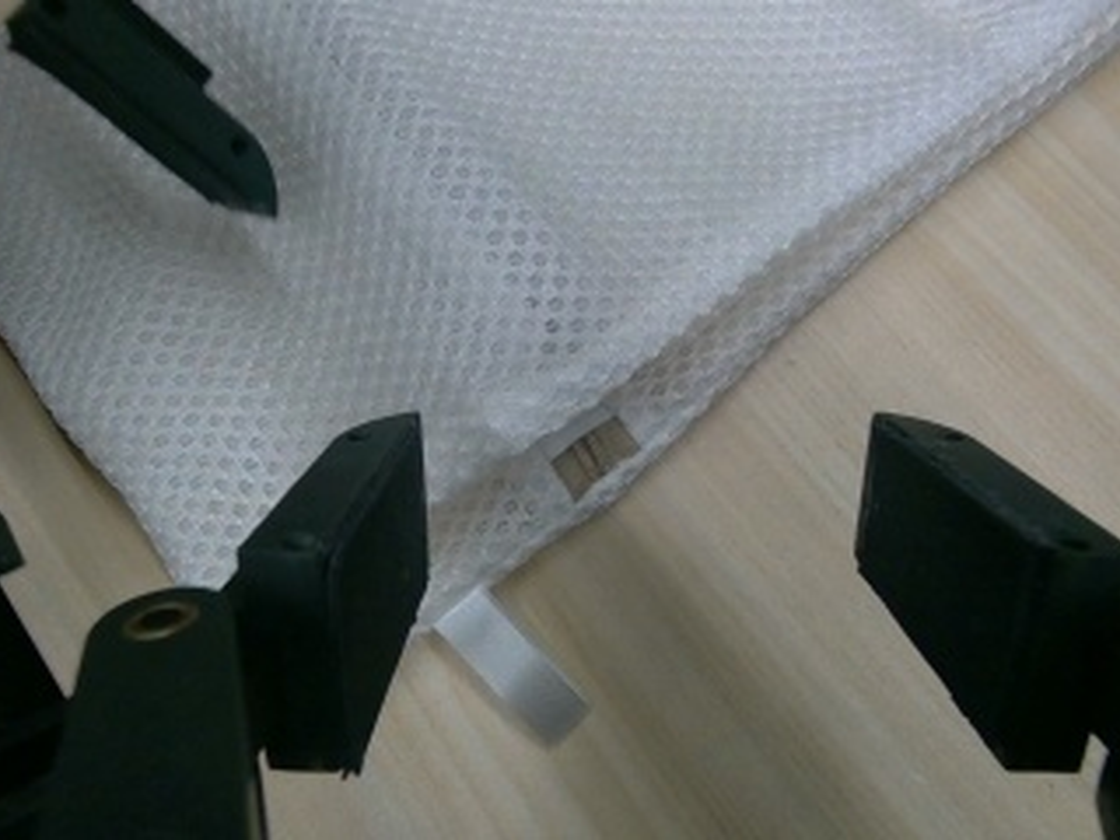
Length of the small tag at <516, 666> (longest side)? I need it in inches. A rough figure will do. 1
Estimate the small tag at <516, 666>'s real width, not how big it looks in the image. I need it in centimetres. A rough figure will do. 1
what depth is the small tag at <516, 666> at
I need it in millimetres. 140
